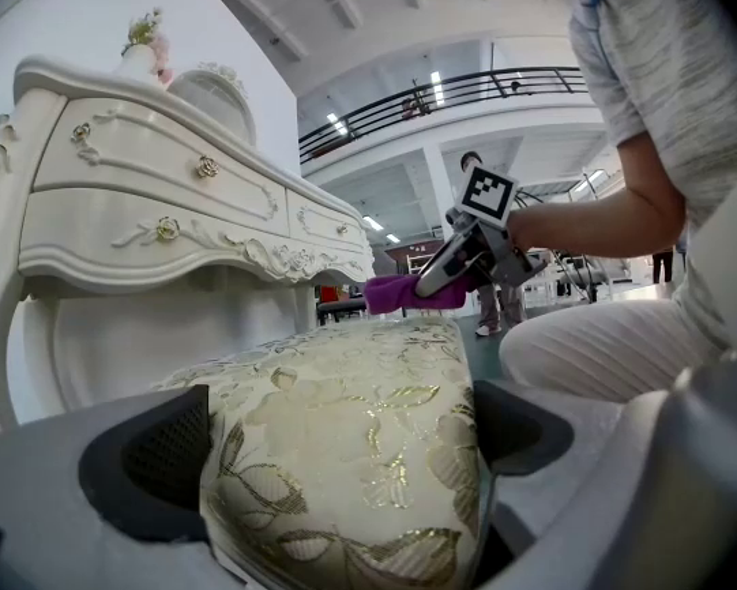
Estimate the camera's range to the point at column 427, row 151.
2510 millimeters.

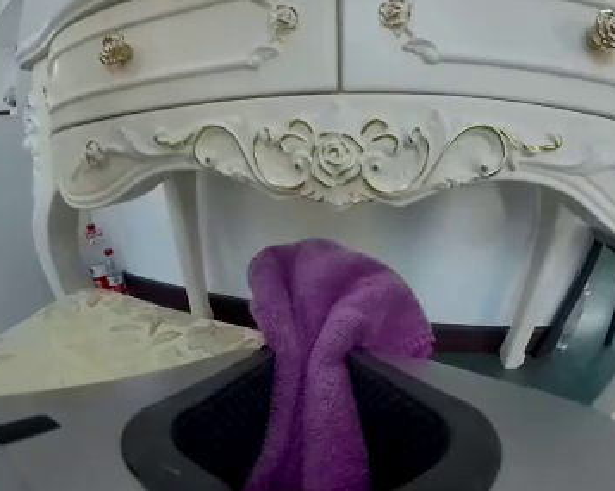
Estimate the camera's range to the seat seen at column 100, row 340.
175 millimeters.

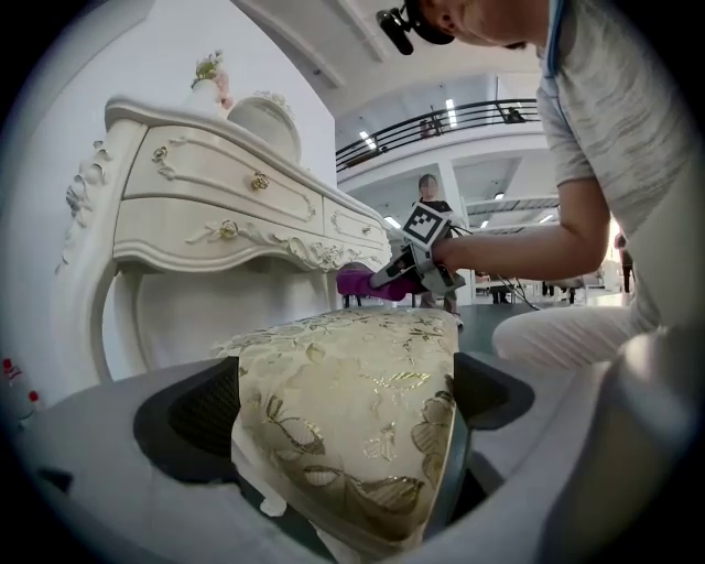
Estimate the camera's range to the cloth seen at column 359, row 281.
358 millimeters.

